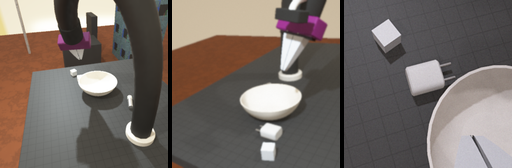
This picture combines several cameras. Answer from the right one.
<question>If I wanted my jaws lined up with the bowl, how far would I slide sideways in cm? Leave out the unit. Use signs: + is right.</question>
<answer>8.1</answer>
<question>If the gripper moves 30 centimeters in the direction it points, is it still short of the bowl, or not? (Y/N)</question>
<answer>N</answer>
